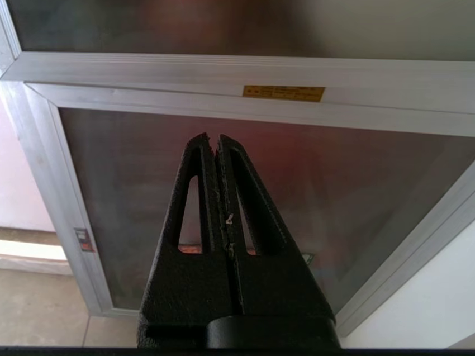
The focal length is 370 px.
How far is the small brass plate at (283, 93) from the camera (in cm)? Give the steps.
Real span ≈ 8.9 cm
Endpoints: (242, 92), (323, 94)
Apparent span = √((323 - 242)² + (94 - 92)²) = 81 px
Distance from the camera = focal length · real span / apparent span = 370 · 8.9 / 81 = 40.7 cm
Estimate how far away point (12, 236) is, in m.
1.115
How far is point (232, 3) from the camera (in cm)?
34.7
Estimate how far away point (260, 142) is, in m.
0.468
